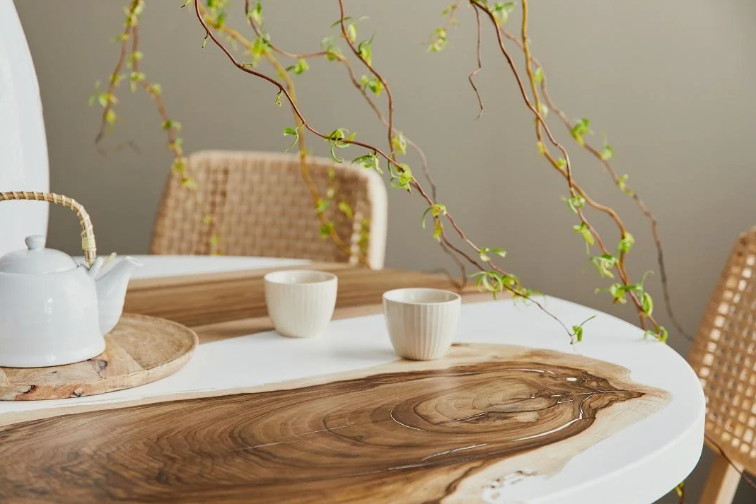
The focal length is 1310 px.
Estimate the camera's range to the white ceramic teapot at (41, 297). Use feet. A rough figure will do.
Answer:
~4 feet
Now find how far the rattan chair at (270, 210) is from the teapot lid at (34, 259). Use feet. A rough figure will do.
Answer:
~4 feet
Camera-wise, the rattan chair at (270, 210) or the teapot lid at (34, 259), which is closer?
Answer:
the teapot lid
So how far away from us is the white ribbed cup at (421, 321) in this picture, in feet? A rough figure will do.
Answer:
~5 feet
